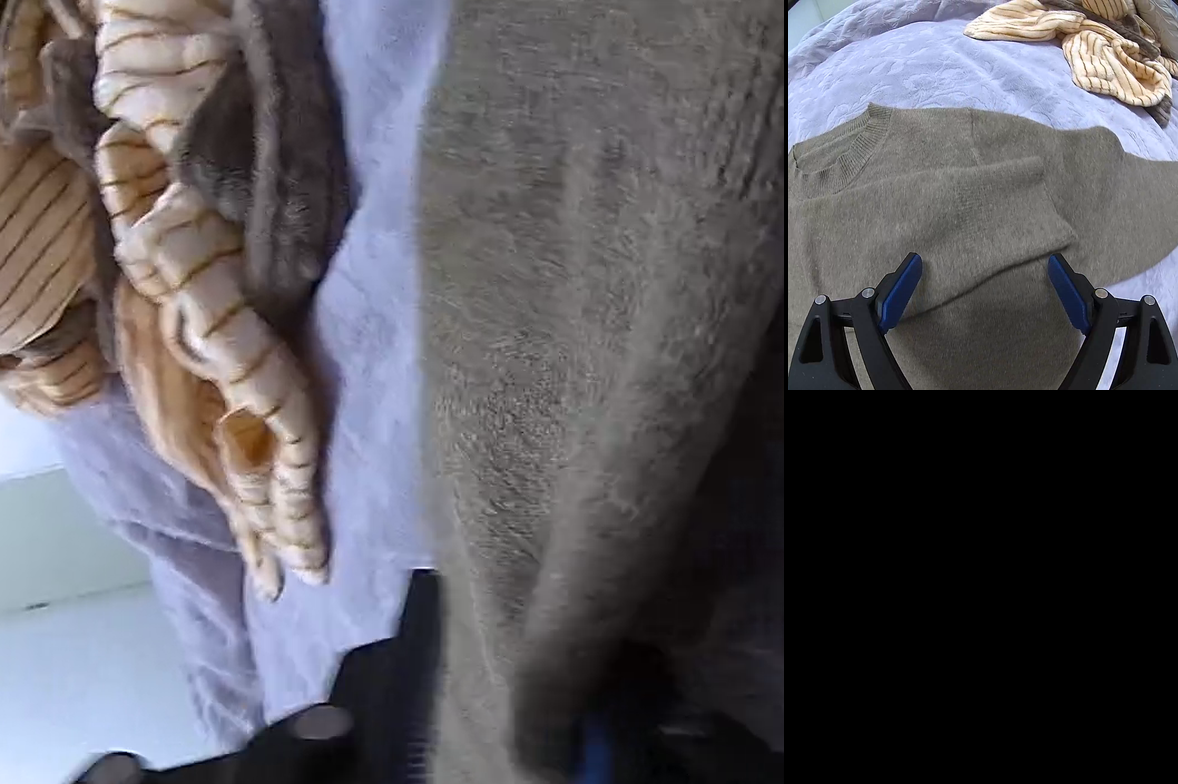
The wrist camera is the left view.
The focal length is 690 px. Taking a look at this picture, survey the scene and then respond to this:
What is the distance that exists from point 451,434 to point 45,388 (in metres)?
0.531

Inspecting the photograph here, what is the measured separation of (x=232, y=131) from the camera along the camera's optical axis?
8.97 inches

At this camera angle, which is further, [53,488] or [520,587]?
[53,488]

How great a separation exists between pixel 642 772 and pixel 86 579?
10.784 feet

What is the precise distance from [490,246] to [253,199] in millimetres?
135

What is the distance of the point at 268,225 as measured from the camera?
9.07 inches

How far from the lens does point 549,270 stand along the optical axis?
111mm

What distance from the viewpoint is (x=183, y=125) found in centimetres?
23.0

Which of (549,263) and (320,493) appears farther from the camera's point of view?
(320,493)

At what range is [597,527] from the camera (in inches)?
3.35

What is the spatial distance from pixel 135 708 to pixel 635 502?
2.905 metres

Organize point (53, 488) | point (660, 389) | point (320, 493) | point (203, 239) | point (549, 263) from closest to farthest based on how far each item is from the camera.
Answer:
point (660, 389)
point (549, 263)
point (203, 239)
point (320, 493)
point (53, 488)

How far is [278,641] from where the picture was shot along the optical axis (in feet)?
1.841

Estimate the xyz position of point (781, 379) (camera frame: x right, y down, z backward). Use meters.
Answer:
(0.053, -0.002, -0.084)

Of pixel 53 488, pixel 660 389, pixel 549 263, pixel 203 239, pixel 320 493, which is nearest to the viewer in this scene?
pixel 660 389

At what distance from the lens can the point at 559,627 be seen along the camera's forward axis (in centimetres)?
9.0

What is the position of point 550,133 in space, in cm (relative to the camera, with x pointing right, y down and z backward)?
(2.4, -4.2, -10.3)

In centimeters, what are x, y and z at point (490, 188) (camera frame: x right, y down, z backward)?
(1.7, -3.7, -11.9)

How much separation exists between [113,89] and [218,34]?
0.052 metres

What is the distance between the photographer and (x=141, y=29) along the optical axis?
0.253m

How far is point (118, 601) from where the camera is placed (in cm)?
295.8

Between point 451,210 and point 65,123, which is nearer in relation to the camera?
point 451,210

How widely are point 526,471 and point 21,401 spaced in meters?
0.586
